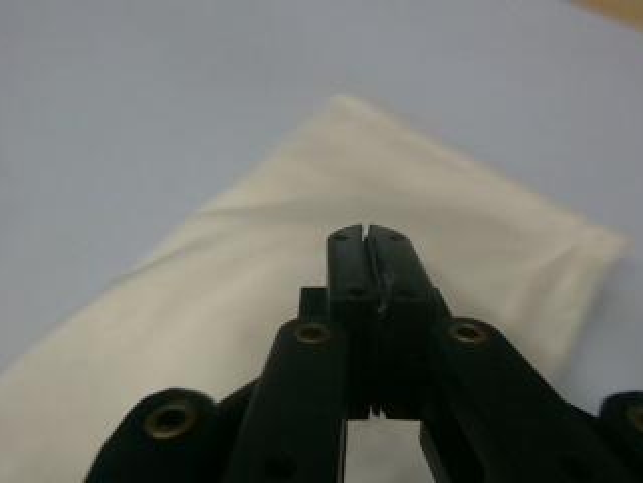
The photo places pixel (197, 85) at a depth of 23.8 centimeters.
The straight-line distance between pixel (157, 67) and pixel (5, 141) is 9.1 centimeters.
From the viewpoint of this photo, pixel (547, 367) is 15.0 centimeters away.
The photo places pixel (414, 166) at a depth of 19.7 centimeters.
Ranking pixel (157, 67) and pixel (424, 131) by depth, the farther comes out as pixel (157, 67).
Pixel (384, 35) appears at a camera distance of 24.2 centimeters.
